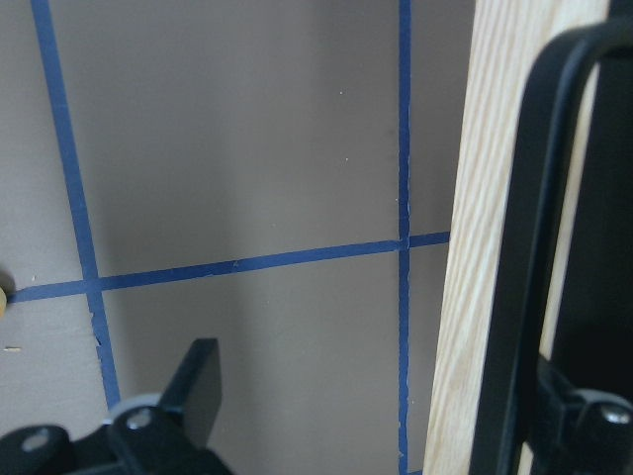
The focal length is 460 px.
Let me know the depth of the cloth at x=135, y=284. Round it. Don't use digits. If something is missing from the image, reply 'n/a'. n/a
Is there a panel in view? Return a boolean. True
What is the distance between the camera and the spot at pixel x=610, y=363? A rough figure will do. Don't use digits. One hundred fifty-two millimetres.
